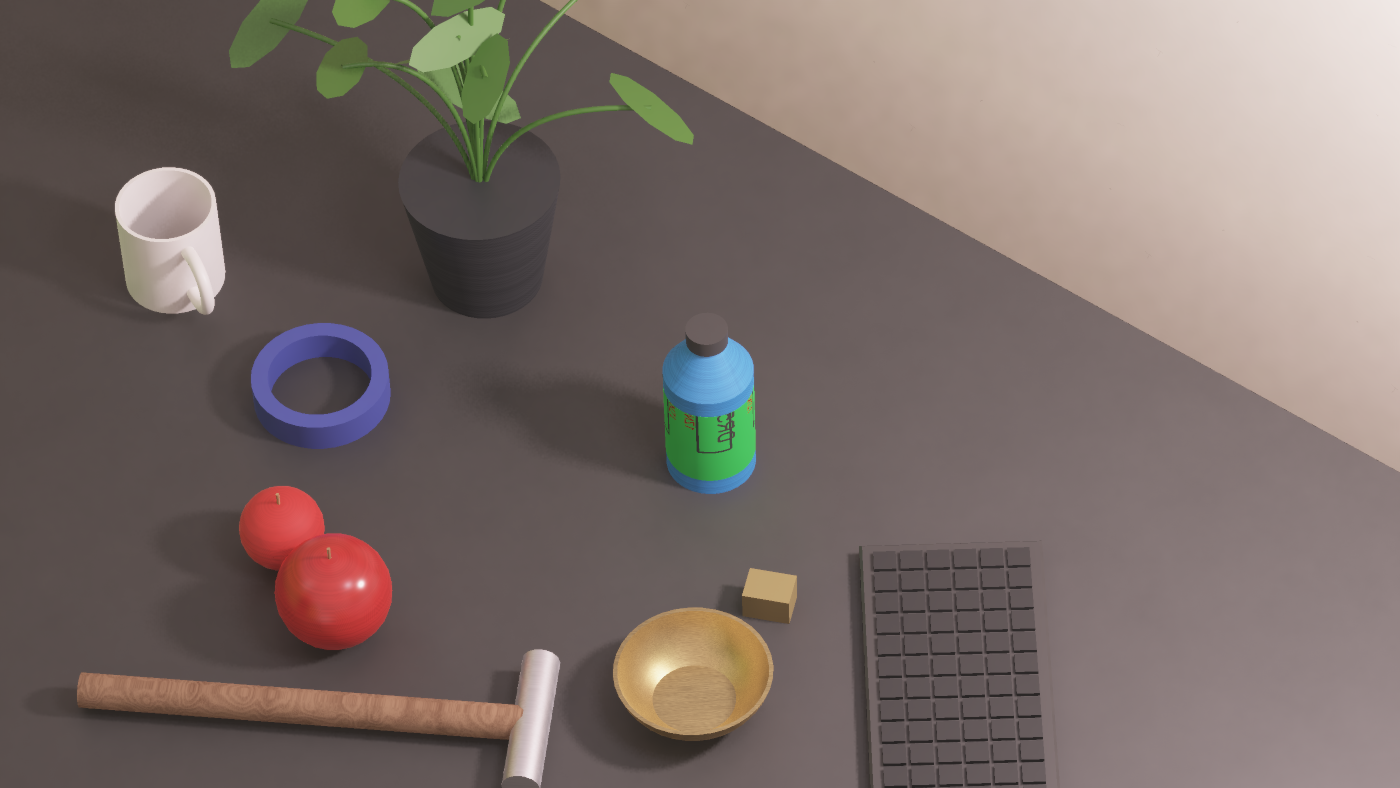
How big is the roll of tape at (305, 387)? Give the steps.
Actual size ≈ 9.9 cm
Edge pixels: (253, 394), (388, 377)
Apparent size = √((388 − 253)² + (394 − 377)²) = 136 px
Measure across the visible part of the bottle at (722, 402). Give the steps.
Actual size ≈ 6.4 cm
Edge pixels: (664, 404), (754, 402)
Apparent size = √((754 − 664)² + (404 − 402)²) = 90 px
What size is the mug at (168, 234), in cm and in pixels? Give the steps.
Actual size ≈ 10.8 cm
Edge pixels: (160, 168), (179, 312)
Apparent size = √((179 − 160)² + (312 − 168)²) = 145 px
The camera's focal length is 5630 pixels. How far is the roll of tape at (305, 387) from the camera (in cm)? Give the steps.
Distance from the camera = focal length × actual size ÷ apparent size = 5630 × 9.9 ÷ 136 = 409.8 cm
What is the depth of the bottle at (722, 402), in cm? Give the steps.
Distance from the camera = focal length × actual size ÷ apparent size = 5630 × 6.4 ÷ 90 = 400.4 cm
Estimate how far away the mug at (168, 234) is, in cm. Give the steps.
Distance from the camera = focal length × actual size ÷ apparent size = 5630 × 10.8 ÷ 145 = 419.3 cm
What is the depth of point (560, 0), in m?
4.680
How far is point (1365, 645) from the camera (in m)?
3.951
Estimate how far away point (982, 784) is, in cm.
386.2
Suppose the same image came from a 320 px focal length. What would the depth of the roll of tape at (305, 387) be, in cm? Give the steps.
Distance from the camera = focal length × actual size ÷ apparent size = 320 × 9.9 ÷ 136 = 23.3 cm
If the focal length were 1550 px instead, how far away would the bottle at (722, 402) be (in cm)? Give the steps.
Distance from the camera = focal length × actual size ÷ apparent size = 1550 × 6.4 ÷ 90 = 110.2 cm
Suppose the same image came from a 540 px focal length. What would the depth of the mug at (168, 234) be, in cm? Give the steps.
Distance from the camera = focal length × actual size ÷ apparent size = 540 × 10.8 ÷ 145 = 40.2 cm
